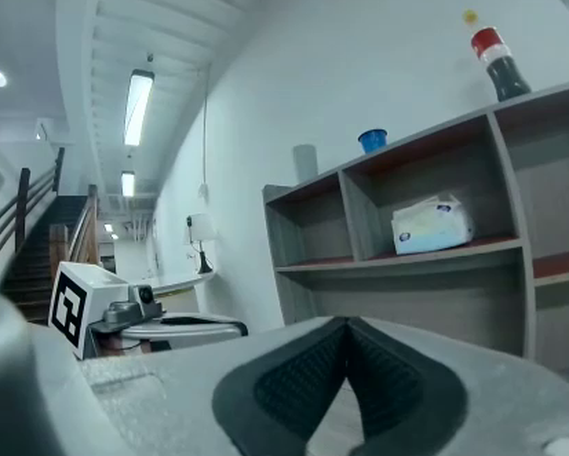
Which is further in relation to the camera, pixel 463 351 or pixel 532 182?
pixel 532 182

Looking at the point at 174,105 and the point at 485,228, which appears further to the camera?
the point at 174,105

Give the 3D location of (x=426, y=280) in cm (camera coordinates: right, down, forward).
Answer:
(31.8, 12.9, 39.7)

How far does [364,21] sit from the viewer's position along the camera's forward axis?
1.519 feet

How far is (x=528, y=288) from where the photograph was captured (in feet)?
0.534

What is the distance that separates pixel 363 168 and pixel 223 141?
112.1 centimetres

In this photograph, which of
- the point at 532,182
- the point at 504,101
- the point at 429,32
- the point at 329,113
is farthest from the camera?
the point at 329,113

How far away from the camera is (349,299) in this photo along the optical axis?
58.6 cm

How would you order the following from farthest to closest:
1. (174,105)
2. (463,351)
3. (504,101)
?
1. (174,105)
2. (504,101)
3. (463,351)

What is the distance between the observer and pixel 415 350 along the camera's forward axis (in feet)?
0.206

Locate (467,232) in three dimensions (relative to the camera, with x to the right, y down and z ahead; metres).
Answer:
(0.304, 0.013, 0.261)

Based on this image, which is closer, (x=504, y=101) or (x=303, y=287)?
(x=504, y=101)

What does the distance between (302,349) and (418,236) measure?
337 millimetres

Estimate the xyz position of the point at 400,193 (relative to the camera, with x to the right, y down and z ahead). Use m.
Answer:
(0.275, -0.083, 0.441)

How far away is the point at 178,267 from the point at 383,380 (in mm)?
2895

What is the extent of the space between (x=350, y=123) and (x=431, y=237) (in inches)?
16.44

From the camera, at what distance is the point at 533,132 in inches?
7.22

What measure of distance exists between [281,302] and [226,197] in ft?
2.638

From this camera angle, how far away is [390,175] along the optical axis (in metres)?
0.457

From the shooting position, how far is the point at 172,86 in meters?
1.915

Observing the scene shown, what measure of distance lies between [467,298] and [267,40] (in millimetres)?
1421

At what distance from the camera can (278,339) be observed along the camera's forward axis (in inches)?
3.55

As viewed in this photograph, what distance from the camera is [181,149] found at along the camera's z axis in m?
2.328
